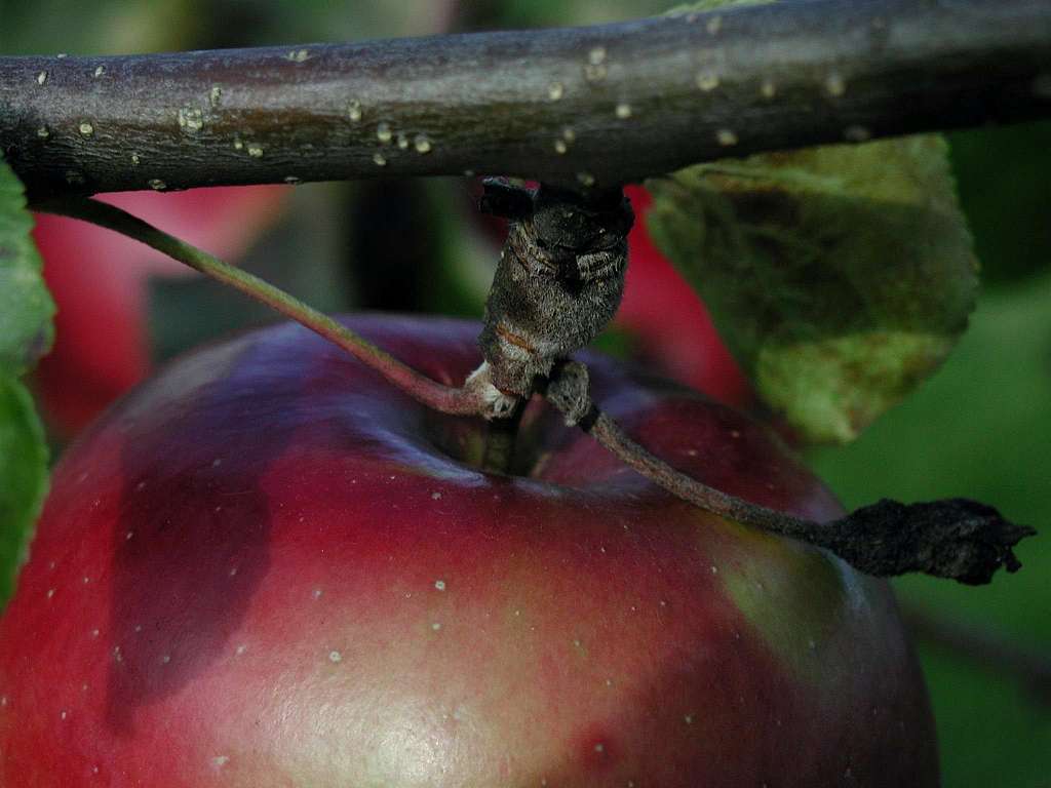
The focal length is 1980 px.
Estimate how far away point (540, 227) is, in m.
0.13
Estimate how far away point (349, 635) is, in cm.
13.0
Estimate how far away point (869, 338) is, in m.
0.17
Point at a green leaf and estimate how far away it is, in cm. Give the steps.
Pixel: (827, 271)
Opposite edges: (657, 180), (950, 347)
Apparent size = √((950 - 657)² + (347 - 180)²) = 337 px
Real size ≈ 2.8 cm
Distance = focal length · real size / apparent size = 1980 · 2.8 / 337 = 16.5 cm
